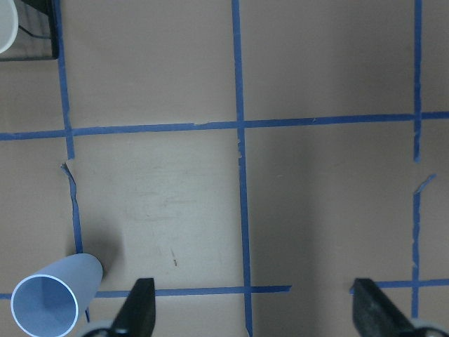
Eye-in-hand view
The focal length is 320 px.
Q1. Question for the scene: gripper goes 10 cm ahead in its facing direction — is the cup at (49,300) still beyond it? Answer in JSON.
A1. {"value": true}

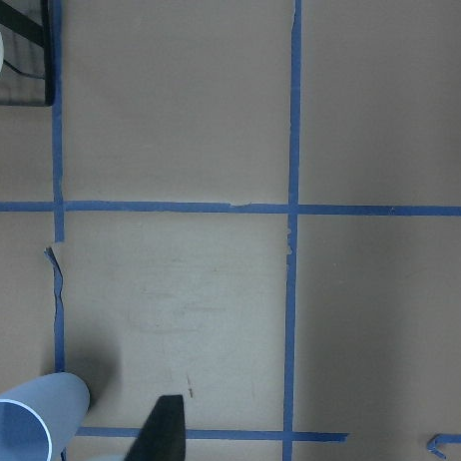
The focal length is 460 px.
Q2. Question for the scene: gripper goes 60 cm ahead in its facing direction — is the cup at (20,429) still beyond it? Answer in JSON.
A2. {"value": false}

